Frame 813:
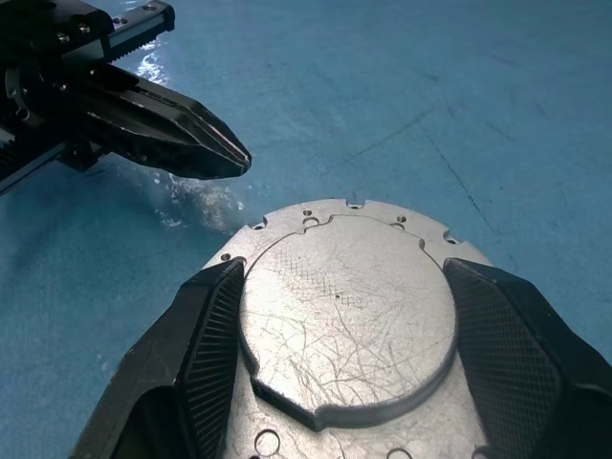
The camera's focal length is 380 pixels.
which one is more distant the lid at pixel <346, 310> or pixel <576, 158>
pixel <576, 158>

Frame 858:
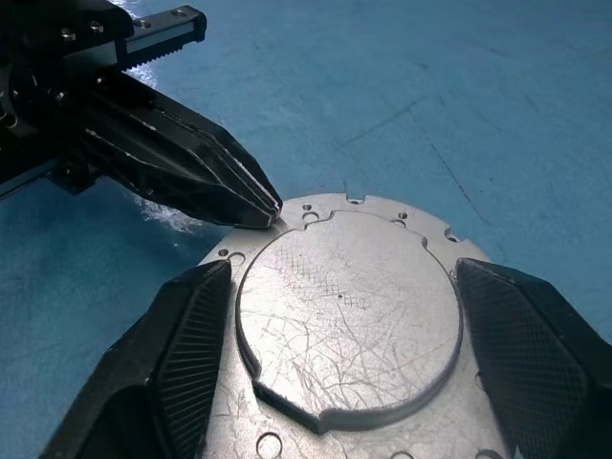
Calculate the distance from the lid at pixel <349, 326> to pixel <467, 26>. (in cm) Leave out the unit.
30

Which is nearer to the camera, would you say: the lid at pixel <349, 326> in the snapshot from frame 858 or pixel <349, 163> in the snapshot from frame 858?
lid at pixel <349, 326> in the snapshot from frame 858

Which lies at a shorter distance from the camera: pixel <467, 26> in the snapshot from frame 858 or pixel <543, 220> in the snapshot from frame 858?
pixel <543, 220> in the snapshot from frame 858

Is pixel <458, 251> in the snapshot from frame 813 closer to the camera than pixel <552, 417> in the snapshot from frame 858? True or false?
false

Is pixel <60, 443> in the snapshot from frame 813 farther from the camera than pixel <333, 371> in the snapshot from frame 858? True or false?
true

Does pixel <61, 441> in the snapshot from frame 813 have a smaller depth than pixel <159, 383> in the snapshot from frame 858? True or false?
false

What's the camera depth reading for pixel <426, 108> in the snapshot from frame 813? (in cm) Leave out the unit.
24

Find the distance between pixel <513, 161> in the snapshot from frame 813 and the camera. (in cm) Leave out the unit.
20

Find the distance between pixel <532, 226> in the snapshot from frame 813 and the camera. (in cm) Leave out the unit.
17

